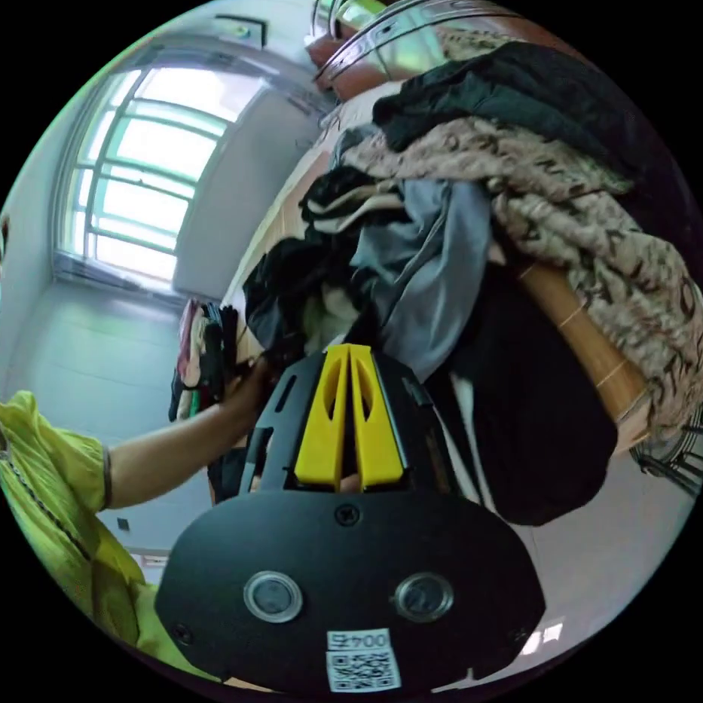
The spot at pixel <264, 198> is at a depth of 1.354 m.
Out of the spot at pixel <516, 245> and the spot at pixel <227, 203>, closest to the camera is the spot at pixel <516, 245>.
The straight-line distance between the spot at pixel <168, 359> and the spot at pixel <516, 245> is 2.424 m.
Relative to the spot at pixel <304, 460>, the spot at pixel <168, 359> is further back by 1.534 m.
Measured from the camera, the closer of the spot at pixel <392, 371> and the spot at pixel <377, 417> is the spot at pixel <377, 417>.
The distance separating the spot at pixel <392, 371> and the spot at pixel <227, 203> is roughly 1.987 m.
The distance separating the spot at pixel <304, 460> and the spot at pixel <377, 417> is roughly 0.032 m.
